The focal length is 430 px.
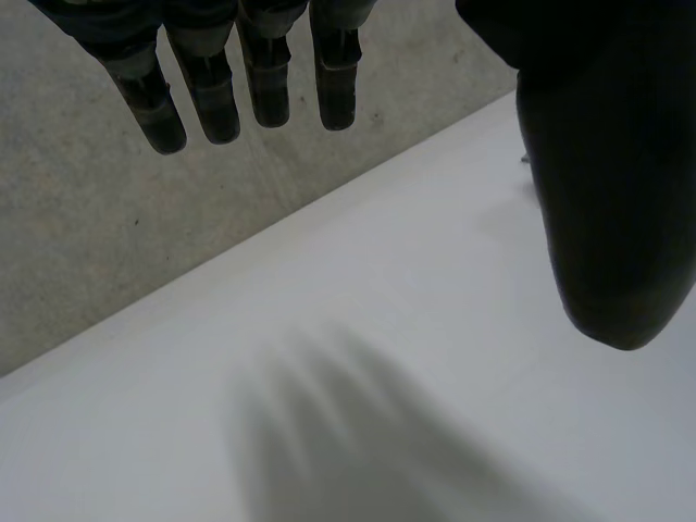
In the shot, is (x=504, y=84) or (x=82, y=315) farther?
(x=504, y=84)

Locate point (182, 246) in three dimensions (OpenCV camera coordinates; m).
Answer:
(-0.248, -0.027, 0.632)

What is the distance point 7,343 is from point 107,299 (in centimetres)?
12.9

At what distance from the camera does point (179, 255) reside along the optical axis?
0.63 metres

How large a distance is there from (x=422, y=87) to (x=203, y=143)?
0.40 metres

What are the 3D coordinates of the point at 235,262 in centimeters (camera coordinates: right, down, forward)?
(-15.8, -0.3, 59.5)

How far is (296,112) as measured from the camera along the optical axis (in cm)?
66.9

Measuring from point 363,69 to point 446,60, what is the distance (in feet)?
0.57

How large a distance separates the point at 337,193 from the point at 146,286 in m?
0.32

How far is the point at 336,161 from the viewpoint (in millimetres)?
715

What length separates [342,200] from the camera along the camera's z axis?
25.78 inches

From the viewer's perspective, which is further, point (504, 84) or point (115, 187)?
point (504, 84)

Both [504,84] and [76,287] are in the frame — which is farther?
[504,84]

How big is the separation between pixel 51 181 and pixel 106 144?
0.270 ft

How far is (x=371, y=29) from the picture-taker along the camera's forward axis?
2.285ft

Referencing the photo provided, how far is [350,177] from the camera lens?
0.73 meters

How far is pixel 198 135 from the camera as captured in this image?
612 mm

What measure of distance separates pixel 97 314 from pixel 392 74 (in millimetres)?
598

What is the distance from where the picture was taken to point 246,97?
630 millimetres

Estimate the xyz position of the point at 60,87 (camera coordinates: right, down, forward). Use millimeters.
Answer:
(-364, -223, 533)

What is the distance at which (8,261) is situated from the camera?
543mm
